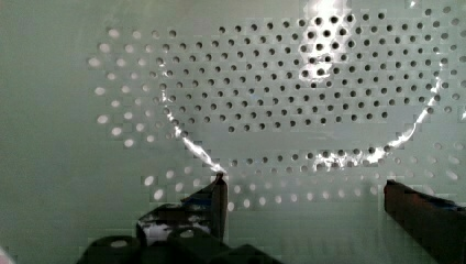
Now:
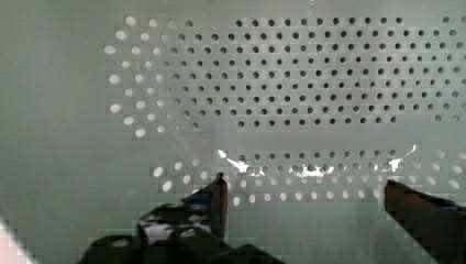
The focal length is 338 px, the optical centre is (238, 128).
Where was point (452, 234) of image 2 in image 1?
on the gripper
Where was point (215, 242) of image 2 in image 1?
on the gripper
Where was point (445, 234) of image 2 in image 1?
on the gripper
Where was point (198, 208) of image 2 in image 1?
on the gripper
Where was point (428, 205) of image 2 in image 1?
on the gripper
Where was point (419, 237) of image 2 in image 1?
on the gripper
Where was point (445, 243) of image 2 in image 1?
on the gripper
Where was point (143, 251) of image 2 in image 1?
on the gripper
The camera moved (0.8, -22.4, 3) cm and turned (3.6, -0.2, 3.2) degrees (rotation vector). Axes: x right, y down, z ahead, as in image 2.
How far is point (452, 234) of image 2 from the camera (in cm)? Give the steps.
Same point in image 1: it moves with the camera, so can't triangulate
Depth by eye ~ 11.9 cm
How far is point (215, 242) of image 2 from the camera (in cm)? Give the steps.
Same point in image 1: it moves with the camera, so can't triangulate
Depth by eye ~ 9.8 cm
